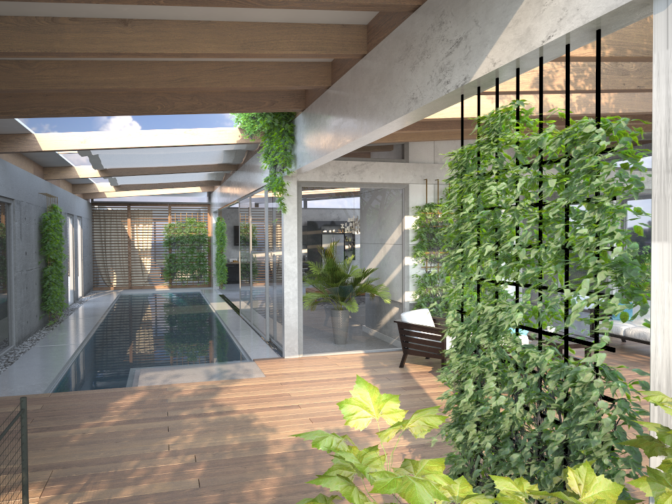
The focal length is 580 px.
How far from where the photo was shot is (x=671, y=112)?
2105 mm

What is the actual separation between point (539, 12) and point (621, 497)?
219 centimetres

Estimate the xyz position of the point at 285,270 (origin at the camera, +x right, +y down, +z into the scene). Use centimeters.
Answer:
(-75, 28, 867)

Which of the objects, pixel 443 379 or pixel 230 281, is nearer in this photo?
pixel 443 379

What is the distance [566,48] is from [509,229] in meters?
0.94

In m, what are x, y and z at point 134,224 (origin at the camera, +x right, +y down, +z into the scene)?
(-7.23, -1.00, 20.85)

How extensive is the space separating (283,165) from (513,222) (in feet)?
17.2

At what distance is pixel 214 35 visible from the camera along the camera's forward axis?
187 inches

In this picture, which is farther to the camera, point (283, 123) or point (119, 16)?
point (283, 123)

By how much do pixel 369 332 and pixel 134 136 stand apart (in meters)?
4.83

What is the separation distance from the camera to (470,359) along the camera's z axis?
3537 mm

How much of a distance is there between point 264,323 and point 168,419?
15.3 feet

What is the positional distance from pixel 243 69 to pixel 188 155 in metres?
6.46

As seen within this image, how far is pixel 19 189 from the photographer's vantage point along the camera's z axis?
10058 millimetres

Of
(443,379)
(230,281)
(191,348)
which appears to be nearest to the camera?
(443,379)

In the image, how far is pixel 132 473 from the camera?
448 centimetres

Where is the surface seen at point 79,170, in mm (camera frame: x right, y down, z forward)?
(-5675, -1795, 12887)

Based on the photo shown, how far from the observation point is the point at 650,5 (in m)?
2.27

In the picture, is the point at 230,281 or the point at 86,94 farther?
the point at 230,281

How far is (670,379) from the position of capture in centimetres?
215

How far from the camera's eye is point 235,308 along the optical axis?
14942mm

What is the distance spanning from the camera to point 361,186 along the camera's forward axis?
29.5ft

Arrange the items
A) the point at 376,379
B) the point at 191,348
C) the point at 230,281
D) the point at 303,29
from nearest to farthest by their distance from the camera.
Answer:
1. the point at 303,29
2. the point at 376,379
3. the point at 191,348
4. the point at 230,281
